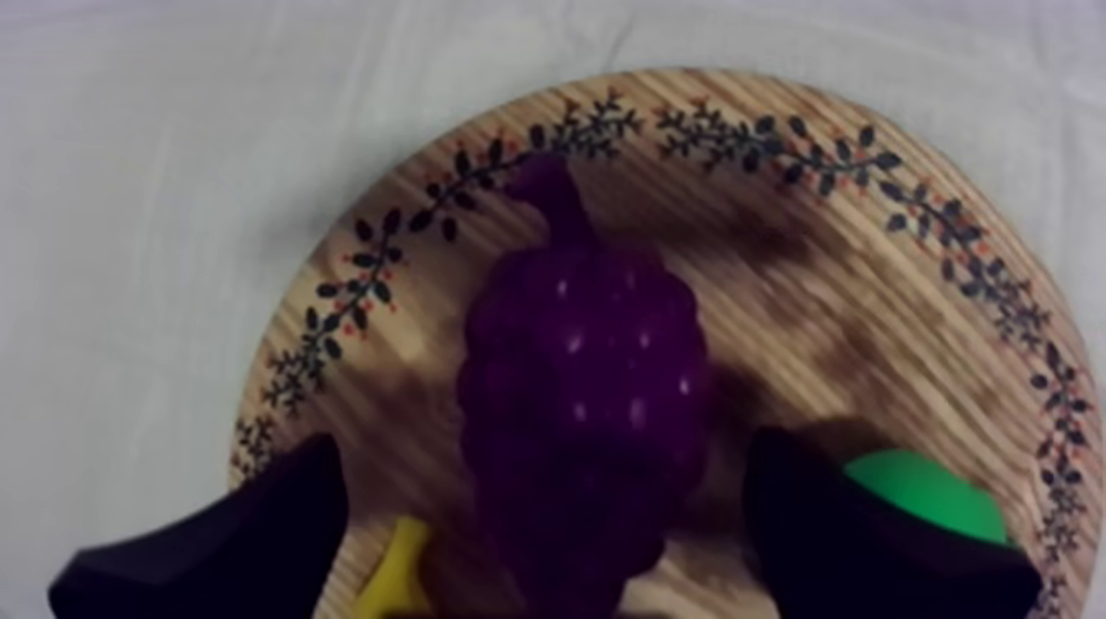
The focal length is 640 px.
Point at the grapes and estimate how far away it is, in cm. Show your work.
Location: (585, 387)
Edge pixels: (456, 393), (709, 380)
Apparent size = √((709 - 456)² + (393 - 380)²) = 253 px
Physical size ≈ 6.1 cm
Distance from the camera = focal length · physical size / apparent size = 640 · 6.1 / 253 = 15.4 cm
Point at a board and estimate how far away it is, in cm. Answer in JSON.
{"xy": [889, 280], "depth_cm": 17.8}
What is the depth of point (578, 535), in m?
0.146
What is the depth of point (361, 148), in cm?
20.3
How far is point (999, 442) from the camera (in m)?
0.170
